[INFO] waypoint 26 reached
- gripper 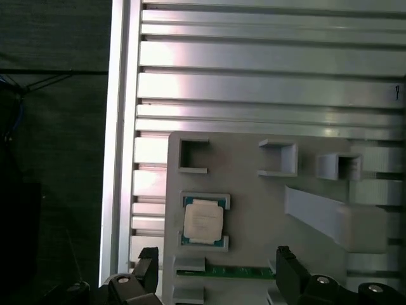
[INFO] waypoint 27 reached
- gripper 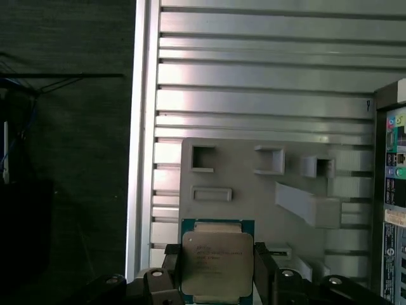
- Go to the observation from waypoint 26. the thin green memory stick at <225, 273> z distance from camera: 0.278 meters
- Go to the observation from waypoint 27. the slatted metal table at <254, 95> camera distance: 0.380 meters
